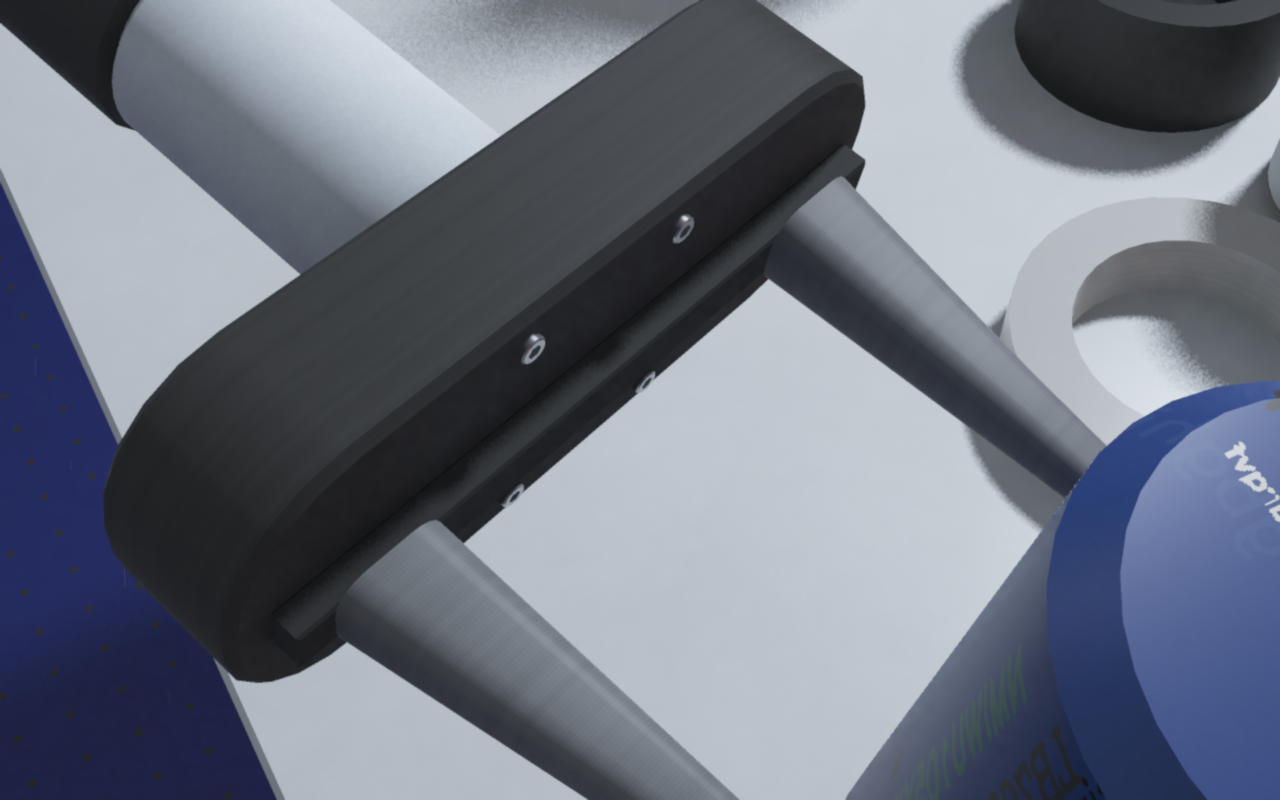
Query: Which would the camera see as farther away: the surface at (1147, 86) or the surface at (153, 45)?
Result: the surface at (1147, 86)
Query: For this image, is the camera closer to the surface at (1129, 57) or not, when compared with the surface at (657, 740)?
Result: nope
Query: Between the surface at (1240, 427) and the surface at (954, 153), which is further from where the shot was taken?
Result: the surface at (954, 153)
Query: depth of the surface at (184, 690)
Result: 1.301 m
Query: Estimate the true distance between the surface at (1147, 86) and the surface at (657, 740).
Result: 0.400 m
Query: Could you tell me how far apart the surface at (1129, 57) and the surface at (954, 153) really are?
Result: 0.066 m
